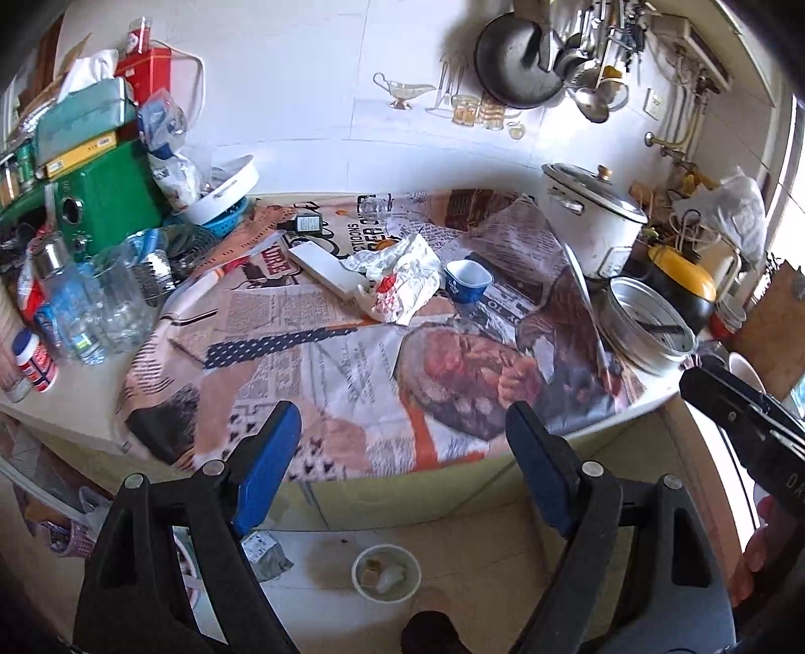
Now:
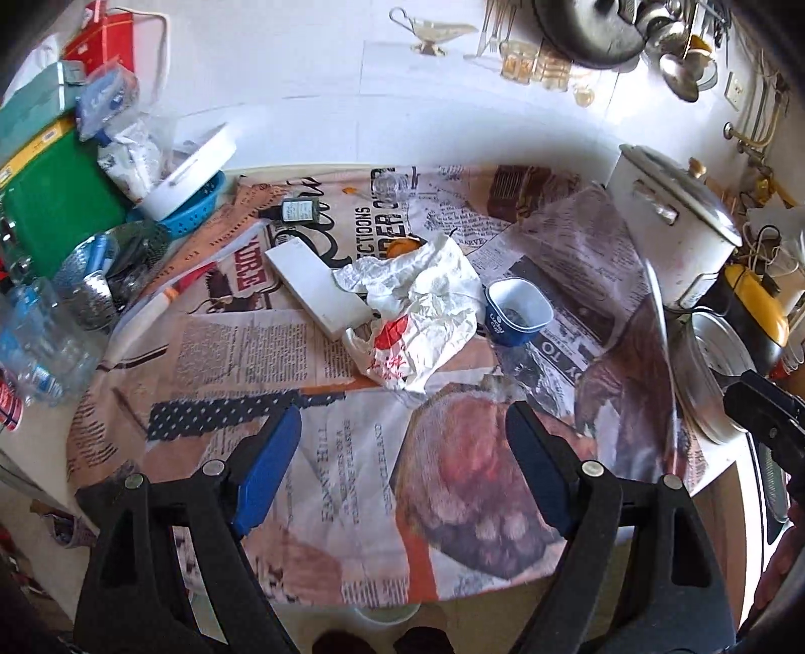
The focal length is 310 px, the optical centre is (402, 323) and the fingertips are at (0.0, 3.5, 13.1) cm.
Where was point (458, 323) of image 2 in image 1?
[427, 277]
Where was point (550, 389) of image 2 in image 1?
[495, 327]
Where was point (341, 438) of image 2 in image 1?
[357, 352]
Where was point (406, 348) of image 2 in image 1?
[397, 292]
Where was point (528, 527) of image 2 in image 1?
[493, 407]
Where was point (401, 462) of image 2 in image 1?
[399, 364]
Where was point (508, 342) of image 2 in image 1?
[463, 300]
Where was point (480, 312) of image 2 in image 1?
[442, 279]
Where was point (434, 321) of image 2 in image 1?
[412, 276]
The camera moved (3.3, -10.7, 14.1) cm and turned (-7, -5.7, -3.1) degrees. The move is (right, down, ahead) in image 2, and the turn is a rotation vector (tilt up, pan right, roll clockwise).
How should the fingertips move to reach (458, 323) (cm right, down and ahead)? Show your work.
Same point in image 1: (427, 277)
Lens distortion: small
Corrected for the turn = (427, 277) rotated by (7, 5.7, 3.1) degrees = (463, 239)
Disparity in y = 239 - 323 = -84 px
Pixels from centre = 239 - 323 = -84 px
Depth = (focal length · move down - pixels from centre · move ahead) / disparity = (310 · (-10.7) - (-84) · 14.1) / (-84) = (-3317 - (-1184.4)) / (-84) = -2132.6 / (-84) = 25.4 cm
Right of the camera = (x - centre x) · depth / focal length = (458 - 402) · 25.4 / 310 = 4.6 cm
Down from the camera = (y - centre y) · depth / focal length = (323 - 323) · 25.4 / 310 = 0.0 cm
From the fingertips = (right, down, depth) - fingertips = (4.6, 0.0, 25.4) - (0.0, 3.5, 13.1) = (4.6, -3.5, 12.3) cm
If I closed now, would that point be between the fingertips? no
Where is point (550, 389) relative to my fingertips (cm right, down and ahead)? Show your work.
Same point in image 1: (495, 327)
Lens distortion: too large to triangulate
Estimated depth ≈ 28.6 cm
Right of the camera ≈ 15.1 cm
Down from the camera ≈ 6.7 cm
From the fingertips = (right, down, depth) - fingertips = (15.1, 6.7, 28.6) - (0.0, 3.5, 13.1) = (15.1, 3.2, 15.5) cm
If I closed now, would that point be between the fingertips? no
